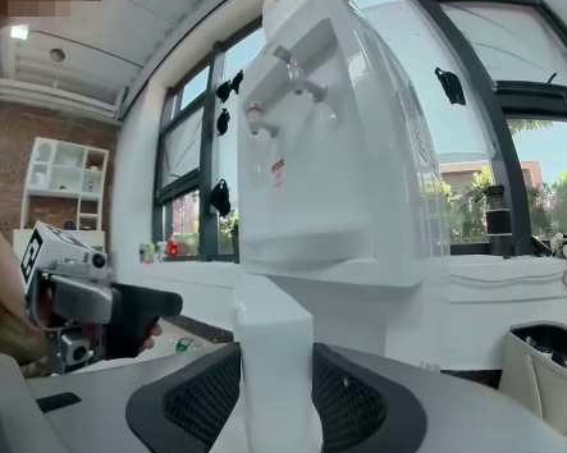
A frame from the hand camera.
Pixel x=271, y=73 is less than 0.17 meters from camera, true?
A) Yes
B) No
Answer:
B) No
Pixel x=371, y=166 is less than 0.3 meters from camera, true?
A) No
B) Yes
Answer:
B) Yes
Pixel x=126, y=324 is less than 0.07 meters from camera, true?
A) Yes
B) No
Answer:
B) No
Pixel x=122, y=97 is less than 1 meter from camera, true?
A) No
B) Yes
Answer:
A) No
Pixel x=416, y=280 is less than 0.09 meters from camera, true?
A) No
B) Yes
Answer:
A) No
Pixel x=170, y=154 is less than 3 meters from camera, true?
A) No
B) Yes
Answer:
B) Yes
